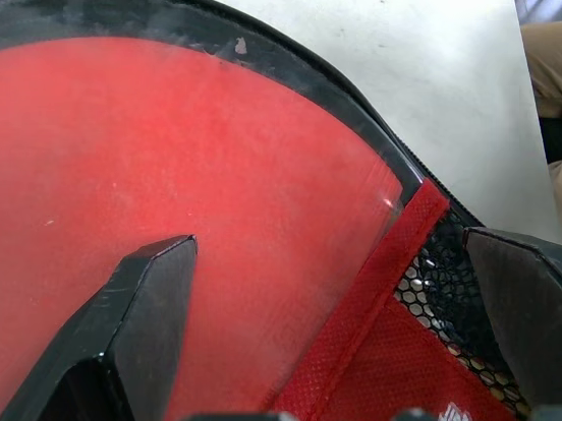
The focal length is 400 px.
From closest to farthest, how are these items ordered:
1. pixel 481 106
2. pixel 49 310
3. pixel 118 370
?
1. pixel 118 370
2. pixel 49 310
3. pixel 481 106

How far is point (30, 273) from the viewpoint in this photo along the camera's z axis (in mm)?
97

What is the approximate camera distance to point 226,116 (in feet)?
0.42

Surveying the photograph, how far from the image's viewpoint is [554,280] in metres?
0.07

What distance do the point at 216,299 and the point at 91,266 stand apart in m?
0.03

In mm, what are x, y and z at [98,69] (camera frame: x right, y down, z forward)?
(-56, -44, 123)

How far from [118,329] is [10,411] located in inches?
0.64

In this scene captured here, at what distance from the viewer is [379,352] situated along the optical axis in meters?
0.10

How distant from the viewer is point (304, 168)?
128 millimetres

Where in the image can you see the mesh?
[445, 280]

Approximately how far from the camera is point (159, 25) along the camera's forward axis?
134 millimetres

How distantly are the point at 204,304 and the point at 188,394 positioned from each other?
2.1cm

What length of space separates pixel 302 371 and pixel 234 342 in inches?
0.73

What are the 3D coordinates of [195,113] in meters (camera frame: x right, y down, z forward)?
(-0.027, -0.031, 0.127)

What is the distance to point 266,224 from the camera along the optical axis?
11.8 centimetres

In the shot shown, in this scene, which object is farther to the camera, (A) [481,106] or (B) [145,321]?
(A) [481,106]

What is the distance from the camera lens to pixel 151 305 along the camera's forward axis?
0.244ft

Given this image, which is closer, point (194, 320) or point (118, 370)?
point (118, 370)
